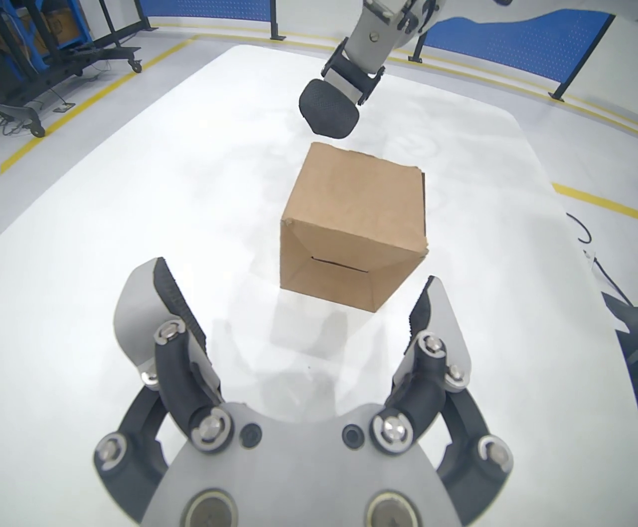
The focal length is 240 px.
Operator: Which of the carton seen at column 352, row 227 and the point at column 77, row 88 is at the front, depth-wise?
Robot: The carton seen at column 352, row 227
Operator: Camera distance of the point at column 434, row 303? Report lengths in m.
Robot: Roughly 0.101 metres
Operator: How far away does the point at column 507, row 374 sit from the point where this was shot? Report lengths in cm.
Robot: Roughly 17.4 centimetres
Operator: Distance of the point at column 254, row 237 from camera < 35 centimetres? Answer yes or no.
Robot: Yes
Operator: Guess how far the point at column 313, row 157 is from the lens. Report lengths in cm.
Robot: Roughly 16.2 centimetres
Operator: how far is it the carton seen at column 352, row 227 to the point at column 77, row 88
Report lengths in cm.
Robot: Roughly 268.5 centimetres
